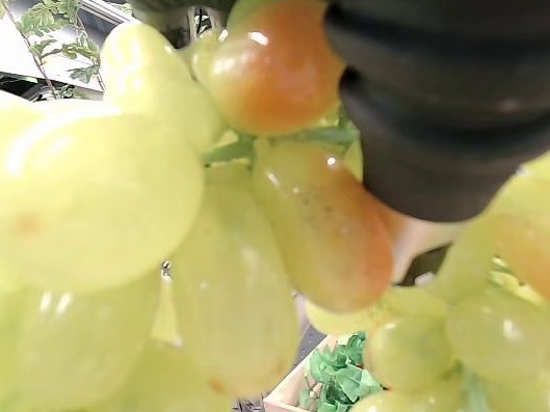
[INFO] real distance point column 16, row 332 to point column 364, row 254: 3 in
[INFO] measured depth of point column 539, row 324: 3 in
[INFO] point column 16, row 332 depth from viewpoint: 3 in
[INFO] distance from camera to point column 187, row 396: 3 in
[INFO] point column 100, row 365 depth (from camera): 3 in
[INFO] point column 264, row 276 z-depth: 3 in
